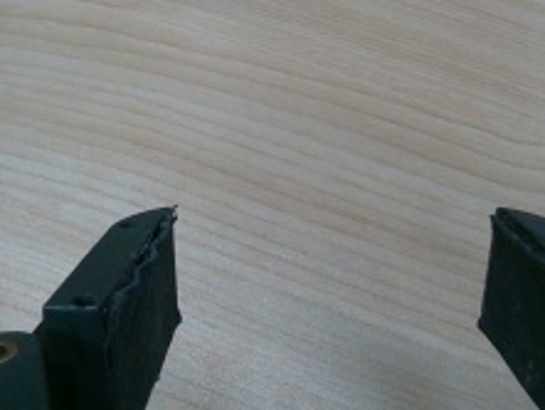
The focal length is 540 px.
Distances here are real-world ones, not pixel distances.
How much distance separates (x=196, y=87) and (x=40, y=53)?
5.9cm

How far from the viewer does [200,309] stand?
13.8 cm

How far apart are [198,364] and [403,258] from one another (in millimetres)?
61

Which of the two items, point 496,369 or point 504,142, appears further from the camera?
point 504,142

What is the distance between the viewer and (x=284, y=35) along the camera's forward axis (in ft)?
0.645

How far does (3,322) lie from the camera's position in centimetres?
13.6

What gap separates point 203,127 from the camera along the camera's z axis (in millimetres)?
172

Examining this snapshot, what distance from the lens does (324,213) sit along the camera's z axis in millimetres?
154

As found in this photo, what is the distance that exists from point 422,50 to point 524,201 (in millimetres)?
68

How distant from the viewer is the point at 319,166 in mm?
163

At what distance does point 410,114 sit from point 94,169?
101 mm

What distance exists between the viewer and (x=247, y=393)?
0.126 metres

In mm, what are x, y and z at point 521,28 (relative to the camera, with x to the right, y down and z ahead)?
(94, -66, 199)

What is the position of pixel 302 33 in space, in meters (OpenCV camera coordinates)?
(0.011, -0.063, 0.197)

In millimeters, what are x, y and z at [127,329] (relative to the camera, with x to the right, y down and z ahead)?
(-19, 17, 72)

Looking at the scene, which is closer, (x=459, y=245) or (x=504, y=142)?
(x=459, y=245)

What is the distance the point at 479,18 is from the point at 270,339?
148 millimetres

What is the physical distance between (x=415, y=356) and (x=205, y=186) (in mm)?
75

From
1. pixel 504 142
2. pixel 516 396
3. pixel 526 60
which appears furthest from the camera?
pixel 526 60

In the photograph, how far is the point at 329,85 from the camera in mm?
182

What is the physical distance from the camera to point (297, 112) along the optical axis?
0.176 meters

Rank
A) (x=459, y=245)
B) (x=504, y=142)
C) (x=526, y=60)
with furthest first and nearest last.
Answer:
(x=526, y=60), (x=504, y=142), (x=459, y=245)

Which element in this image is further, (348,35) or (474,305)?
(348,35)
